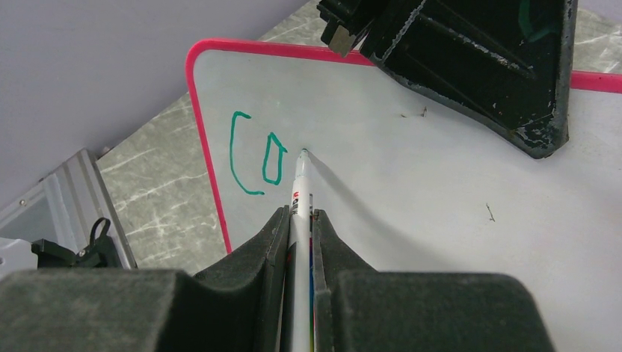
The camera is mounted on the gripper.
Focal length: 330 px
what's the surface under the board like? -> it's a grey surface with a mottled, marble-like pattern.
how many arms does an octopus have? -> eight arms
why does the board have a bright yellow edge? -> the edge is pinkish red, not yellow
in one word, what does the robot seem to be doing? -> writing
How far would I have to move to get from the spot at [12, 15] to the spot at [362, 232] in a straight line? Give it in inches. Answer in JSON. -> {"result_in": 20.3}
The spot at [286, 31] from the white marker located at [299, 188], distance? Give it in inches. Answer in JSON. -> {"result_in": 20.1}
